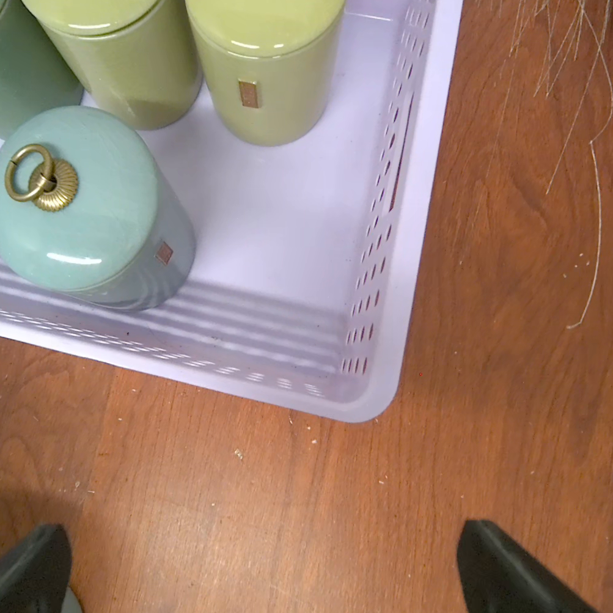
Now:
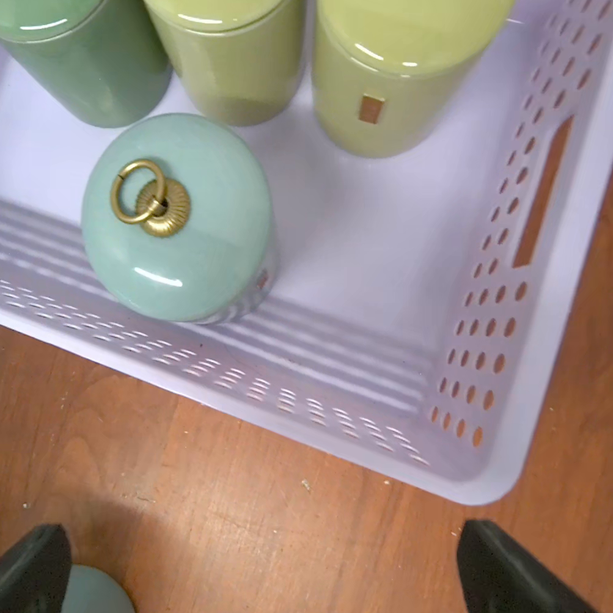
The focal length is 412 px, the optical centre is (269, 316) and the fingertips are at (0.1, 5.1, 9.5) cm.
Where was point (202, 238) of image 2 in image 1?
[92, 210]
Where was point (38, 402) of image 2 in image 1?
out of view
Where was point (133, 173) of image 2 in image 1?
[25, 158]
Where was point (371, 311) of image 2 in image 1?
[284, 284]
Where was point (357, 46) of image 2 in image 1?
[229, 40]
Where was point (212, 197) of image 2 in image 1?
[99, 172]
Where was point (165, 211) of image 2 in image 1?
[54, 186]
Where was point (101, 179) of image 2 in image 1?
out of view
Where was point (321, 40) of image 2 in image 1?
[197, 40]
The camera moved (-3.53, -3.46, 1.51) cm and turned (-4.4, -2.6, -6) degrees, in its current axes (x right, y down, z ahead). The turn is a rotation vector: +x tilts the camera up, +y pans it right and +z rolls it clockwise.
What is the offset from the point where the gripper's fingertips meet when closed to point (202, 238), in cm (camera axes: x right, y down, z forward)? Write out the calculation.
Same point in image 1: (92, 210)
Lens distortion: small
Corrected for the turn = (92, 210) rotated by (4.4, 2.6, 6) degrees = (123, 161)
Disparity in x = 123 - 202 = -79 px
Pixels from centre = 123 - 269 = -146 px
Depth = (focal length × move right - pixels from centre × move ahead) / disparity = (412 × (-3.53) - (-146) × 1.51) / (-79) = (-1454.36 - (-220.46)) / (-79) = -1233.9 / (-79) = 15.6 cm
Right of the camera ≈ -2.6 cm
Down from the camera ≈ -2.7 cm
Offset = (right, down, depth) - fingertips = (-2.6, -2.7, 15.6) - (0.1, 5.1, 9.5) = (-2.7, -7.8, 6.1) cm
Is that point where the fingertips would close? no
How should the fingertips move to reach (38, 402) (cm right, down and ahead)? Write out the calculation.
Same point in image 1: out of view, so can't triangulate
Depth by eye ≈ 25.5 cm
Right of the camera ≈ -14.3 cm
Down from the camera ≈ 5.0 cm
Offset = (right, down, depth) - fingertips = (-14.3, 5.0, 25.5) - (0.1, 5.1, 9.5) = (-14.4, -0.1, 16.0) cm
Is that point where the fingertips would close? no
